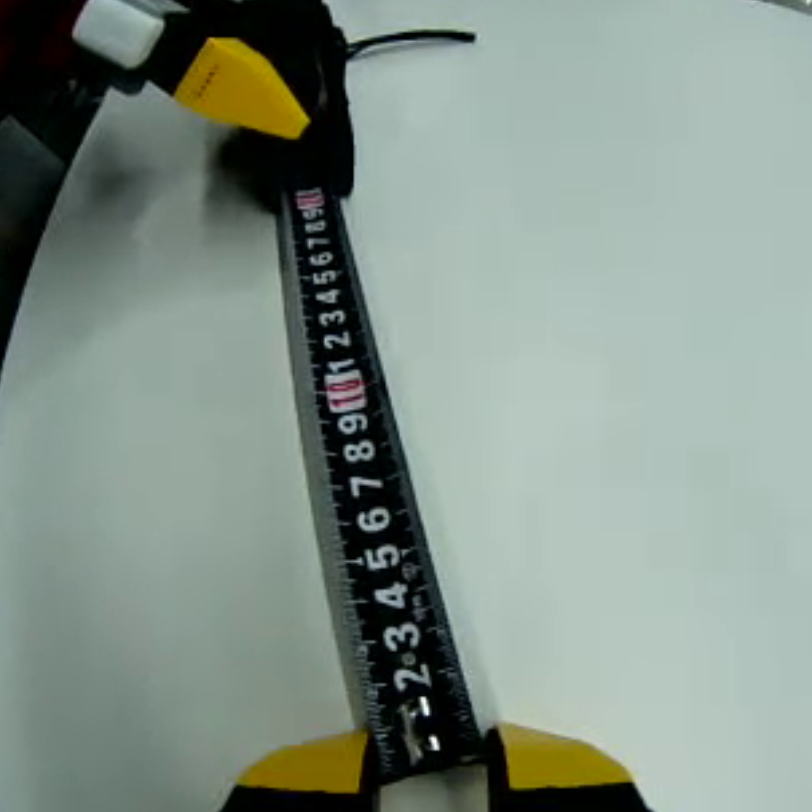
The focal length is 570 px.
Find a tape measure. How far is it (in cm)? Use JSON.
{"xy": [395, 639], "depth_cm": 12.4}
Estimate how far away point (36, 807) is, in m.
0.111
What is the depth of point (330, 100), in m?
0.179
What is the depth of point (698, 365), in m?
0.179
